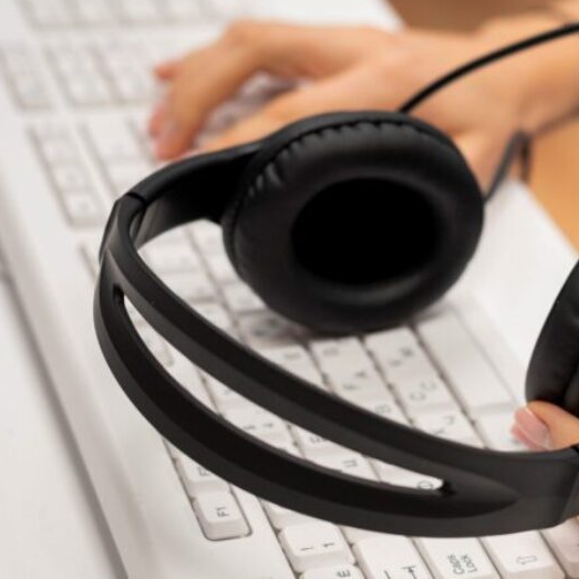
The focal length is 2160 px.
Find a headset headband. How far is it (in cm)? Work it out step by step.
Pixel: (321, 411)
Endpoints: (101, 288), (562, 519)
Size in pixels = sqrt((562 - 101)^2 + (519 - 288)^2) = 516 px
Physical size ≈ 11.8 cm
Depth = focal length * physical size / size in pixels = 2160 * 11.8 / 516 = 49.4 cm
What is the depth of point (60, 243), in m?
0.62
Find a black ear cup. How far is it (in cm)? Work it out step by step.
Pixel: (354, 219)
Endpoints: (226, 245), (481, 194)
Size in pixels = sqrt((481 - 226)^2 + (245 - 194)^2) = 260 px
Physical size ≈ 7.0 cm
Depth = focal length * physical size / size in pixels = 2160 * 7.0 / 260 = 58.2 cm
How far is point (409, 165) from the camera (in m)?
0.57
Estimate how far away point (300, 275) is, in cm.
58.2
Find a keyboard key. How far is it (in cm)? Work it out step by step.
Pixel: (464, 365)
Endpoints: (430, 319), (497, 411)
Size in pixels = sqrt((497 - 430)^2 + (411 - 319)^2) = 114 px
Physical size ≈ 3.2 cm
Depth = focal length * physical size / size in pixels = 2160 * 3.2 / 114 = 60.6 cm
